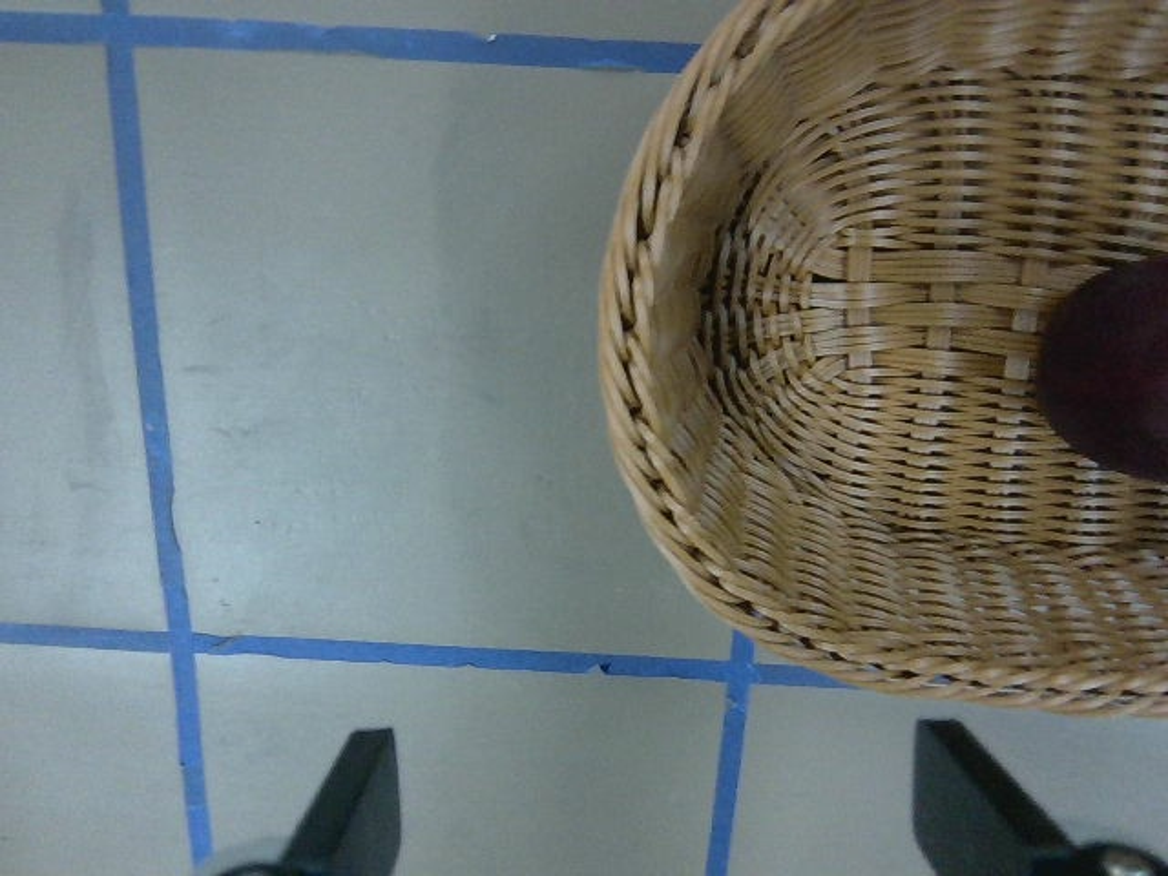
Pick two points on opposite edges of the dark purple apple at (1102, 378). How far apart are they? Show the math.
Actual span ~ 6.2 cm
Edge pixels: (1102, 274), (1102, 464)
Span in the image = 464 - 274 = 190 px
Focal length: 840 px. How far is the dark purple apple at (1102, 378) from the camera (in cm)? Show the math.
Distance = focal length * actual span / span in the image = 840 * 6.2 / 190 = 27.4 cm
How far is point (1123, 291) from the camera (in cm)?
26.2
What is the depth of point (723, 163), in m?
0.266
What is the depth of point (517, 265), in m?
0.307
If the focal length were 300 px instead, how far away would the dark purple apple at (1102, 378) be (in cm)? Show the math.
Distance = focal length * actual span / span in the image = 300 * 6.2 / 190 = 9.8 cm
